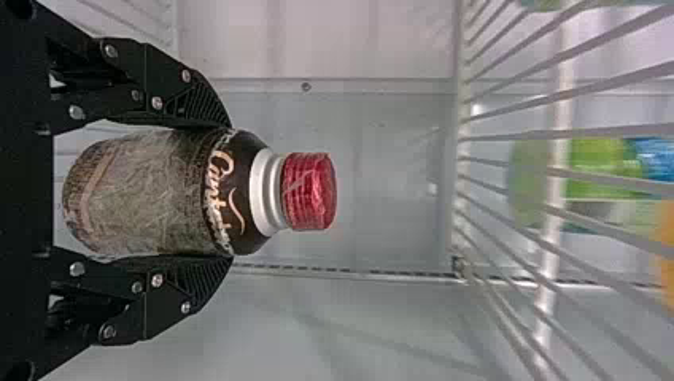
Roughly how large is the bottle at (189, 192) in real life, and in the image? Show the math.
Physical size ≈ 13.4 cm
Edge pixels: (64, 192), (336, 192)
Size in pixels = 336 - 64 = 272 px
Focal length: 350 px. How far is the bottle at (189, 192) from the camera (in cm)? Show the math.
Depth = focal length · physical size / size in pixels = 350 · 13.4 / 272 = 17.2 cm
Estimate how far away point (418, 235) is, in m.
0.349
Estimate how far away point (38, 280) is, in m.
0.083
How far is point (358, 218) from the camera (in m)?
0.355
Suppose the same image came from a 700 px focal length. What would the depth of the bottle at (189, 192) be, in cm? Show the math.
Depth = focal length · physical size / size in pixels = 700 · 13.4 / 272 = 34.5 cm
